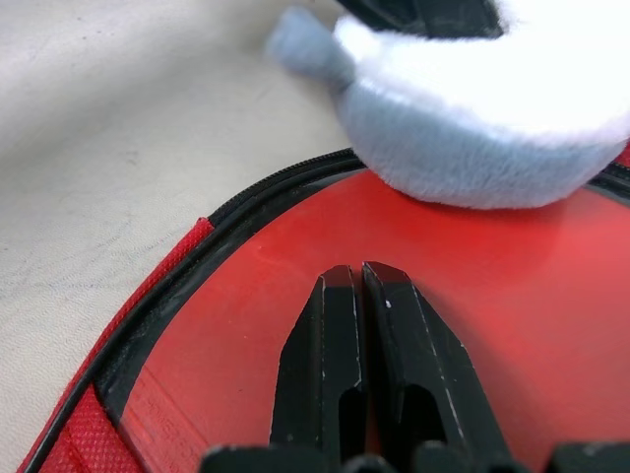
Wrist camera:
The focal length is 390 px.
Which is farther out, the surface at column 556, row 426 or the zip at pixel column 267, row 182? the zip at pixel column 267, row 182
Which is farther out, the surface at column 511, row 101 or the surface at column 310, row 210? the surface at column 310, row 210
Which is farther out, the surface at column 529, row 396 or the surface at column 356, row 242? the surface at column 356, row 242
